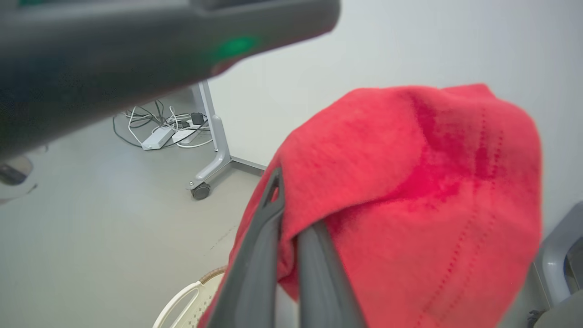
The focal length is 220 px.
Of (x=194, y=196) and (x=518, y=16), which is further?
(x=194, y=196)

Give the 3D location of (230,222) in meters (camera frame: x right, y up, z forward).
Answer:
(-0.187, -0.191, 0.700)

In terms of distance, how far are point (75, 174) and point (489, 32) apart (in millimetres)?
1446

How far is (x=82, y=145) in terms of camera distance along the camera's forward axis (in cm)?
116.8

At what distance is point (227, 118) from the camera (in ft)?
2.495

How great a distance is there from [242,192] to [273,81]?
0.410m

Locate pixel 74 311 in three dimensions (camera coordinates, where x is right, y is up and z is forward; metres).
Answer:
(-0.513, -0.357, 0.497)

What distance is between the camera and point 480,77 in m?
0.384

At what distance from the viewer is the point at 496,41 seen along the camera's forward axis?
34.9 cm

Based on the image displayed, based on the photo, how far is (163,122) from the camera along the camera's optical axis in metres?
1.271

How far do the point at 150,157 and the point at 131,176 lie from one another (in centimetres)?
13.8

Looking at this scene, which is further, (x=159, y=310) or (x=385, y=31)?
(x=159, y=310)

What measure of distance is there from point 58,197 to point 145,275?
61.7 centimetres

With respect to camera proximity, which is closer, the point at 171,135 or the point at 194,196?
the point at 194,196

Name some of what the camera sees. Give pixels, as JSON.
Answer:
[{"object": "fabric", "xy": [410, 181]}]

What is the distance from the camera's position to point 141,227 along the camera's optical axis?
0.699 metres

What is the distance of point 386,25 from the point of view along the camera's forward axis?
0.414 m

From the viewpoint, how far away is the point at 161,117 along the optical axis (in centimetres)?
134.9
